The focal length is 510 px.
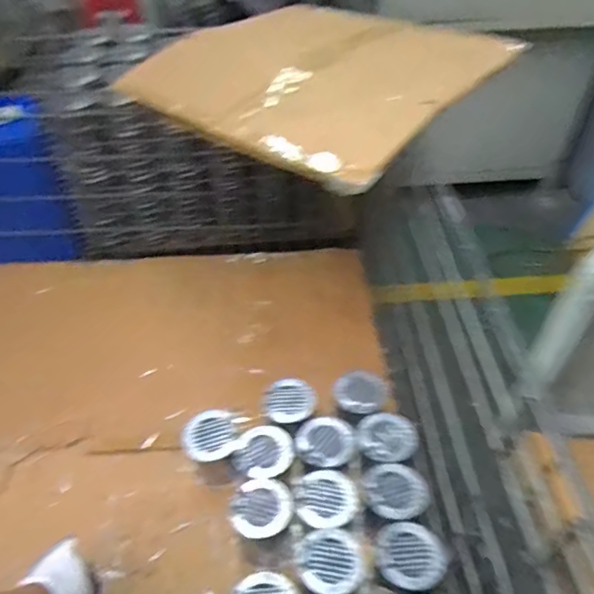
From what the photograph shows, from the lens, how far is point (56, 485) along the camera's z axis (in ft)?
2.920

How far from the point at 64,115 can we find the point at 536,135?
1724 millimetres

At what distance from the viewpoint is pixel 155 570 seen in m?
0.796

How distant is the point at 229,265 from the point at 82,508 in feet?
2.216

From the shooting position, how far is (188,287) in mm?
1281

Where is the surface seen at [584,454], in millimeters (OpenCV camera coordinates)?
(272, 149, 482)

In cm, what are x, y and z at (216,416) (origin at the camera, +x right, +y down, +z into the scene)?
(-13.6, 20.1, 85.6)

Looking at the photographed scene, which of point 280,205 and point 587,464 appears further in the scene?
point 280,205

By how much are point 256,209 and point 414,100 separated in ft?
2.538

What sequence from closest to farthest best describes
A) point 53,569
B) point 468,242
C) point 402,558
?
point 53,569 → point 402,558 → point 468,242

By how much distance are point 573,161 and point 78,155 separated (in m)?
1.853

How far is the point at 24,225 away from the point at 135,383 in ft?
1.907

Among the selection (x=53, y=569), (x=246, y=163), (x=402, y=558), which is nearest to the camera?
(x=53, y=569)

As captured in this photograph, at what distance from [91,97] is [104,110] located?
0.156ft

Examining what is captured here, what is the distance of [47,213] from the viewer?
1.319 meters

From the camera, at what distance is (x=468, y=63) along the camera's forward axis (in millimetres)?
1194

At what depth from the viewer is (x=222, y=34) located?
1.259 m

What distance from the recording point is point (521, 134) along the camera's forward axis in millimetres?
2035

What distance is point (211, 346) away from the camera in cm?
115.2

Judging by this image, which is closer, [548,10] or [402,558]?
[402,558]

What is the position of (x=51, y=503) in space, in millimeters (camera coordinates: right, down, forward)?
(-418, 351, 865)

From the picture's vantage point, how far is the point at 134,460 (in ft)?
3.017
